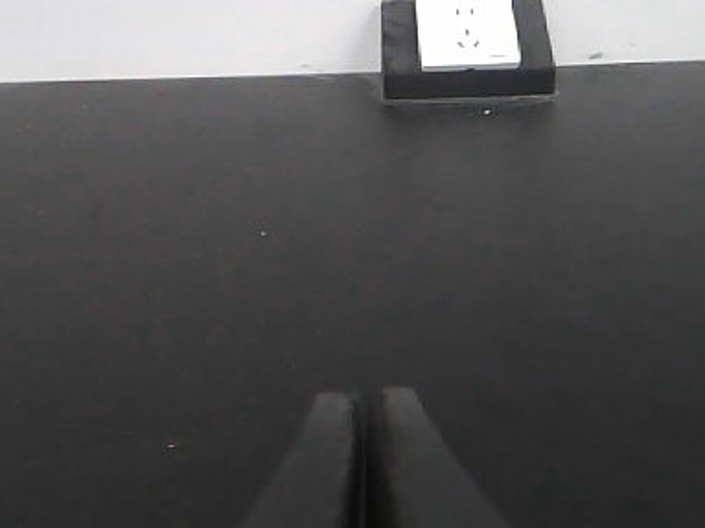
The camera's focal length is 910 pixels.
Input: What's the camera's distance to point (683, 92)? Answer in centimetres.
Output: Approximately 76.3 centimetres
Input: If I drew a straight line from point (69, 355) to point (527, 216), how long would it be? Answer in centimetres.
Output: Approximately 28.4 centimetres
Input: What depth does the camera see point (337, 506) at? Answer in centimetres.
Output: Approximately 8.7 centimetres
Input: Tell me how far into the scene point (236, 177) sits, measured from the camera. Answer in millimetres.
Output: Approximately 625 millimetres
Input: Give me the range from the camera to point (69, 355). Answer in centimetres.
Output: Approximately 43.2 centimetres
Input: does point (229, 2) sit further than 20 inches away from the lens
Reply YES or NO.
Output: YES
